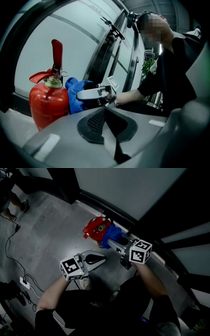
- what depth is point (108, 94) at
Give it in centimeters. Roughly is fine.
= 20
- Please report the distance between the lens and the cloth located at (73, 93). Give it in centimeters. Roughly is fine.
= 12
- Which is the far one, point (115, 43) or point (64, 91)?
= point (115, 43)
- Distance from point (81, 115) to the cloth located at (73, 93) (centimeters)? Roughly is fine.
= 8
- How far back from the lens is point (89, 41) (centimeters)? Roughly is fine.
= 37
